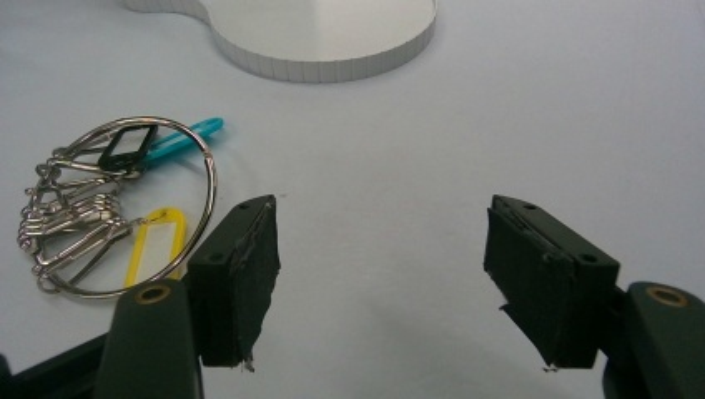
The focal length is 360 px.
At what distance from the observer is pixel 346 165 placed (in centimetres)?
19.0

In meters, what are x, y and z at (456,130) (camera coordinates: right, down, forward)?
(0.059, -0.039, 0.205)

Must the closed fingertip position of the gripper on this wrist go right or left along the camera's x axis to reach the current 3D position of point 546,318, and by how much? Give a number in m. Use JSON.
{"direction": "right", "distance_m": 0.031}

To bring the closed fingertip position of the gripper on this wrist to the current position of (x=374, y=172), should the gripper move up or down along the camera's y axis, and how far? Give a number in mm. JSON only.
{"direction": "up", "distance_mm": 21}

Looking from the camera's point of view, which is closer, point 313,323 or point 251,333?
point 251,333

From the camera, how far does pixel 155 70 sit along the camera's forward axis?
239 mm

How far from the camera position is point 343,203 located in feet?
0.577

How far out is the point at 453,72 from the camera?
237 mm

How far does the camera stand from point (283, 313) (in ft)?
0.474

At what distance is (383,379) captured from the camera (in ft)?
0.428

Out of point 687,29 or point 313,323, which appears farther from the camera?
point 687,29

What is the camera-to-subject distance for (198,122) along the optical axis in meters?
0.205

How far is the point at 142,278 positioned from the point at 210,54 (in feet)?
0.551

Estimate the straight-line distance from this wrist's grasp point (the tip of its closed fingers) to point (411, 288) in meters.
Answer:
0.052

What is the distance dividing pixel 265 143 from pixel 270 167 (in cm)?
1.7

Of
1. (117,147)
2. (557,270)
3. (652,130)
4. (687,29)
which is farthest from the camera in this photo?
(687,29)

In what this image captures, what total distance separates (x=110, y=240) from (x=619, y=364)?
178mm

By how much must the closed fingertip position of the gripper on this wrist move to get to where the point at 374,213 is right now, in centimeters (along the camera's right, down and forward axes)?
(0.2, 0.0, 6.0)

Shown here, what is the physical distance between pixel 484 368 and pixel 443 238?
0.055m

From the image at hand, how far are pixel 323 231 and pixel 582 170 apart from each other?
0.457 ft

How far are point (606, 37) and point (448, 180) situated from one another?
192mm

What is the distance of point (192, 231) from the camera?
0.542 ft

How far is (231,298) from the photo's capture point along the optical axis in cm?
6.8

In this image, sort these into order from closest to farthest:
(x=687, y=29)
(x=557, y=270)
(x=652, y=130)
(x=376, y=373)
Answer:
(x=557, y=270) < (x=376, y=373) < (x=652, y=130) < (x=687, y=29)

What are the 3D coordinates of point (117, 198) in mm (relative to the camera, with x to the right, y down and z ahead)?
(-113, 0, 173)

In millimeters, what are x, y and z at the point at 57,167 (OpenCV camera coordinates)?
(-140, -15, 170)
